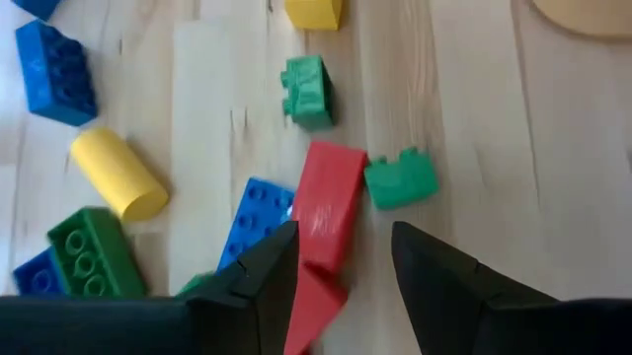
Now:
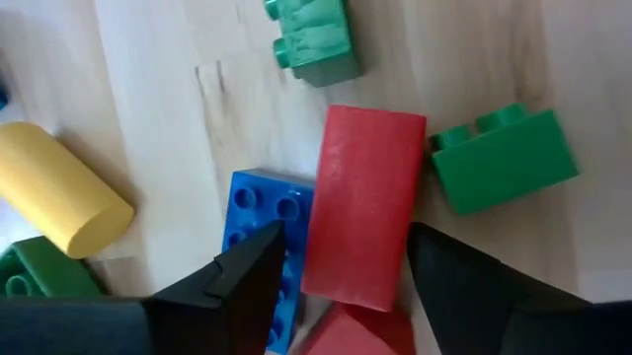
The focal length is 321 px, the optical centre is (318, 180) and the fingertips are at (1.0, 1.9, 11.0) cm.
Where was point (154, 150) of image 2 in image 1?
[191, 159]
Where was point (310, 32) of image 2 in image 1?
[304, 98]
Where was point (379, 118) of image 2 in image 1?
[339, 152]
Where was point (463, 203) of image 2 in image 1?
[380, 203]
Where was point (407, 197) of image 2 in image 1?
[351, 199]
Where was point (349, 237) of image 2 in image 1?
[316, 222]
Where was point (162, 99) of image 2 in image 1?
[204, 127]
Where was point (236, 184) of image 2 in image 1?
[250, 185]
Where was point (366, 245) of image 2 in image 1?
[326, 227]
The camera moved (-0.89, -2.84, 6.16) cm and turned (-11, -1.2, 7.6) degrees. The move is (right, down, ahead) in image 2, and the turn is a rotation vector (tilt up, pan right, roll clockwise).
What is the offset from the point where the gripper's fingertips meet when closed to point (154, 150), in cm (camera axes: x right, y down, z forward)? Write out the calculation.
Same point in image 1: (191, 159)
Lens distortion: small
With the camera's turn undone = (191, 159) rotated by (11, 1.2, -7.6) degrees = (190, 113)
Shift in y = 113 - 150 = -37 px
Pixels from centre = 113 - 180 = -67 px
Depth = (focal length · move down - pixels from centre · move ahead) / shift = (321 · (-2.84) - (-67) · 6.16) / (-37) = (-911.64 - (-412.72)) / (-37) = -498.92 / (-37) = 13.5 cm
Right of the camera = (x - centre x) · depth / focal length = (154 - 318) · 13.5 / 321 = -6.9 cm
Down from the camera = (y - centre y) · depth / focal length = (150 - 180) · 13.5 / 321 = -1.3 cm
From the fingertips = (right, down, depth) - fingertips = (-6.9, -1.3, 13.5) - (1.0, 1.9, 11.0) = (-7.9, -3.2, 2.5) cm
Between the fingers? no
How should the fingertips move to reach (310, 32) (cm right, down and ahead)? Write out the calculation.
Same point in image 1: (304, 98)
Lens distortion: small
With the camera's turn undone = (304, 98) rotated by (11, 1.2, -7.6) degrees = (294, 31)
Shift in x = 294 - 310 = -16 px
Pixels from centre = 294 - 318 = -24 px
Depth = (focal length · move right - pixels from centre · move ahead) / shift = (321 · (-0.89) - (-24) · 6.16) / (-16) = (-285.69 - (-147.84)) / (-16) = -137.85 / (-16) = 8.6 cm
Right of the camera = (x - centre x) · depth / focal length = (310 - 318) · 8.6 / 321 = -0.2 cm
Down from the camera = (y - centre y) · depth / focal length = (32 - 180) · 8.6 / 321 = -4.0 cm
From the fingertips = (right, down, depth) - fingertips = (-0.2, -4.0, 8.6) - (1.0, 1.9, 11.0) = (-1.2, -5.9, -2.4) cm
Between the fingers? no
